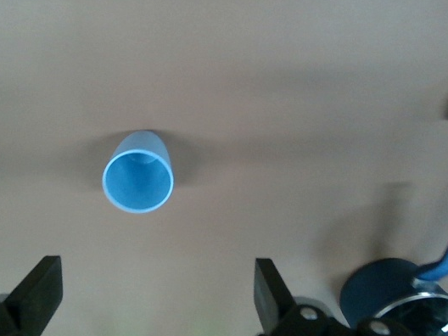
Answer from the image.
<question>How long is a straight line from the fingertips to the sky-blue cup near (138, 174) in mm? No need to be exact.</question>
<answer>290mm.</answer>
